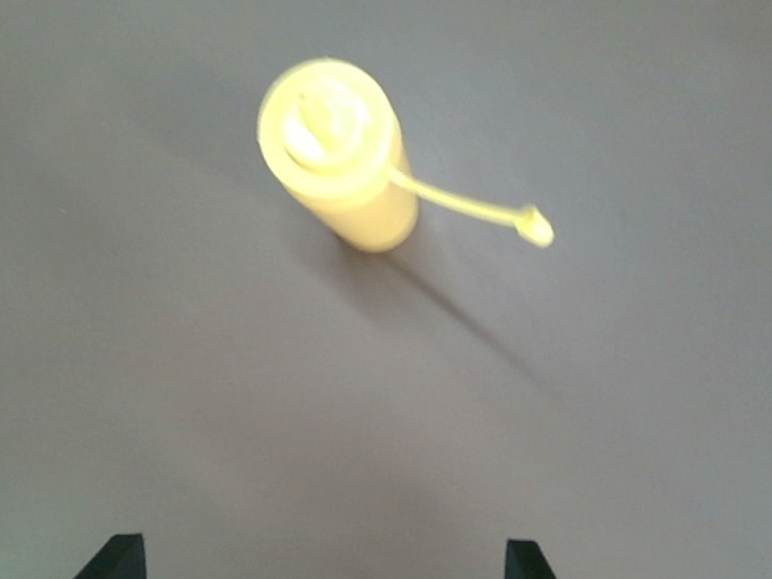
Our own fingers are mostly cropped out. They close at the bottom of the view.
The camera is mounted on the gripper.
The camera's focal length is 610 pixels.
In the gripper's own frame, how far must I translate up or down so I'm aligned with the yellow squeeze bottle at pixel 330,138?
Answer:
13 centimetres up
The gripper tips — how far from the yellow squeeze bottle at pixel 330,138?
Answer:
17 centimetres
